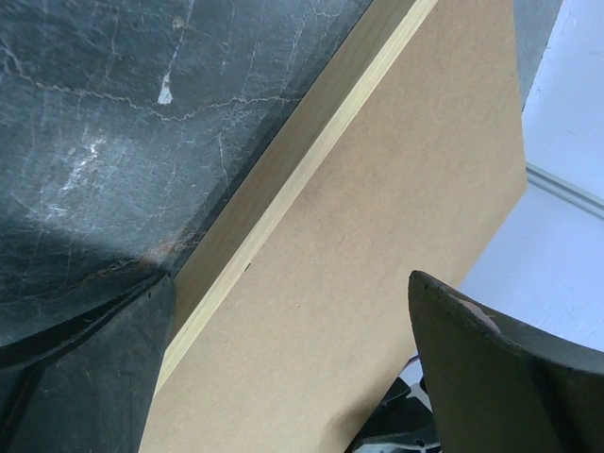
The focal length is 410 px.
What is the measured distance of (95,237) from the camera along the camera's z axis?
11.2 centimetres

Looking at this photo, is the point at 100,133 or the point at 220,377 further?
the point at 220,377

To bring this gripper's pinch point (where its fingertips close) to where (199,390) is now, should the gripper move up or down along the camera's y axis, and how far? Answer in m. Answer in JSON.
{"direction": "down", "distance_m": 0.058}

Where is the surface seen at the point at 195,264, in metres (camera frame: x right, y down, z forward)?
(-0.039, 0.014, 0.151)

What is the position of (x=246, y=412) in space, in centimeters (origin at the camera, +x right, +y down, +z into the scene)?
(-3.2, 10.8, 23.4)

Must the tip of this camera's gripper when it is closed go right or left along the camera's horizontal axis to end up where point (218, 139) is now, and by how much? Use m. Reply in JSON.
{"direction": "left", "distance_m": 0.021}

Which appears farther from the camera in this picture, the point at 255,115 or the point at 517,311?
the point at 517,311

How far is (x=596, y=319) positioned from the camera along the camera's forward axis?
820mm

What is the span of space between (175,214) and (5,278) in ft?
0.165

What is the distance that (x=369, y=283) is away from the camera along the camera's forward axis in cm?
27.7

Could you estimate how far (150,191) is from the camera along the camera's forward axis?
0.119 m

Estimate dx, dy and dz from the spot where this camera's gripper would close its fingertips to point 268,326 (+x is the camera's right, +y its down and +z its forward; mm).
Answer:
(-12, 32, 61)

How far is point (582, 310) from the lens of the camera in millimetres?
830

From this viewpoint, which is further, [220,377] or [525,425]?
[220,377]

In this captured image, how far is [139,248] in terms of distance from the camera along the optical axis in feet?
0.422

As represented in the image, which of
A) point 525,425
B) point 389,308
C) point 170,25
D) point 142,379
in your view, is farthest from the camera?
point 389,308

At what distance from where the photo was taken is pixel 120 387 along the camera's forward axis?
0.331 feet

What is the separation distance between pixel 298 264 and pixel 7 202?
5.26 inches

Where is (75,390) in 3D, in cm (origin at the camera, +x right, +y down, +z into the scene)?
(-4.6, 3.3, 8.1)

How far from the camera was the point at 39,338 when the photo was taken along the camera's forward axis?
0.084 meters

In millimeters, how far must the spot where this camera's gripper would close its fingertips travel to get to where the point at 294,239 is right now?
42

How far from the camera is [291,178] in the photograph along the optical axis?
0.496 feet

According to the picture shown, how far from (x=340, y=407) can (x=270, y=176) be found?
0.274 metres

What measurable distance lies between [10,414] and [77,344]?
2.1cm

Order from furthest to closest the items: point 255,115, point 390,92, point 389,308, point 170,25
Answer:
1. point 389,308
2. point 390,92
3. point 255,115
4. point 170,25

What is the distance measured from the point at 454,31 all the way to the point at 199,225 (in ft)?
0.543

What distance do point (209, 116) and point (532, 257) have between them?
3.029 feet
